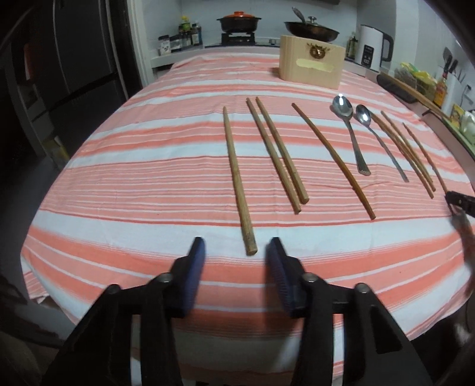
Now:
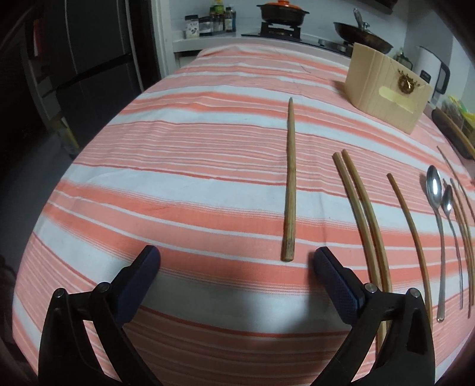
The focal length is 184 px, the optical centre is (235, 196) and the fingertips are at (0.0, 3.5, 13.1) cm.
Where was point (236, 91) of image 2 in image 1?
[194, 84]
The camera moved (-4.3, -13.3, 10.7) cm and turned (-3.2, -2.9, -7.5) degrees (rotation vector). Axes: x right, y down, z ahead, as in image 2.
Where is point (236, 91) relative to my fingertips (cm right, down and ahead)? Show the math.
In image 1: (194, 84)
Lens distortion: too large to triangulate
Depth by eye ≈ 24.6 cm
Right of the camera ≈ 0.1 cm
Down from the camera ≈ -16.0 cm
From the fingertips = (right, down, depth) - fingertips = (0.1, -16.0, 24.6) - (0.0, 3.5, 13.1) = (0.1, -19.5, 11.5) cm
Would closing now pinch that exact spot? no
